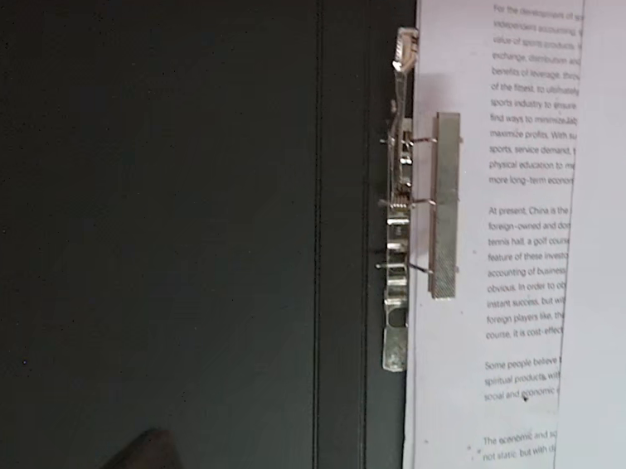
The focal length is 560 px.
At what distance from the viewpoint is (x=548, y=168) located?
0.235 metres

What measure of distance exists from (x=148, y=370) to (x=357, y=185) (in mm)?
105

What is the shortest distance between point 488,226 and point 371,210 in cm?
5.2

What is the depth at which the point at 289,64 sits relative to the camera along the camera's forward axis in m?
0.232

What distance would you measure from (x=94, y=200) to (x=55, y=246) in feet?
0.069

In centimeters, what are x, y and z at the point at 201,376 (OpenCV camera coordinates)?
(-4.0, 5.1, 24.9)

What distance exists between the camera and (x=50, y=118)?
23.6cm

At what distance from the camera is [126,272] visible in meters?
0.244

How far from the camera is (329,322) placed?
246mm

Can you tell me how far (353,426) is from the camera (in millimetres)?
252

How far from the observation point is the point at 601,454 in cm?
25.3

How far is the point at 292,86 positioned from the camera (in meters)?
0.233

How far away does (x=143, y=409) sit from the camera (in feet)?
0.824

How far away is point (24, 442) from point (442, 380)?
16.1 centimetres

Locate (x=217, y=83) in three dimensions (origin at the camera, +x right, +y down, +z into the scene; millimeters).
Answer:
(-36, -58, 233)

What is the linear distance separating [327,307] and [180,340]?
58 mm

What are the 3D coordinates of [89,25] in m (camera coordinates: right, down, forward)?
(-0.082, -0.077, 0.231)

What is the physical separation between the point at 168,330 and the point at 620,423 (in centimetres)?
20.4
